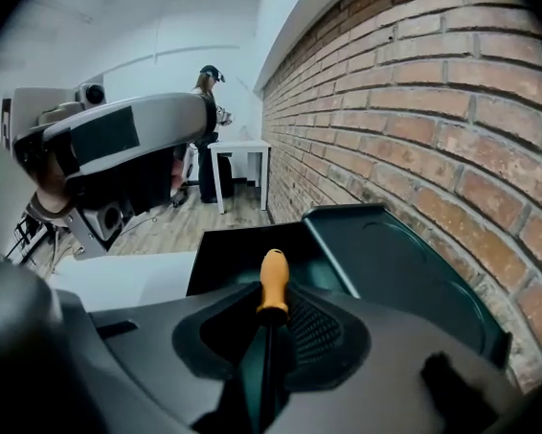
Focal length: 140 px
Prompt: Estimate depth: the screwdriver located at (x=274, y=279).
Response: Approx. 0.112 meters

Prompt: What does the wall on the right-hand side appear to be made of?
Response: The wall appears to be made of brick.

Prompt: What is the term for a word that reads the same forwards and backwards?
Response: A palindrome.

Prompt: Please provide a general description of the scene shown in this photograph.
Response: The view from a gripper shows a tool held above a dark container with an open lid. Part of a light-coloured robotic arm appears on the left, and a wall runs along the right. In the background, a person wearing a cap stands near a small table in a bright room.

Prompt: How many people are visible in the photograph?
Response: One person.

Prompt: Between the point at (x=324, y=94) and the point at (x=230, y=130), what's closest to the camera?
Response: The point at (x=324, y=94)

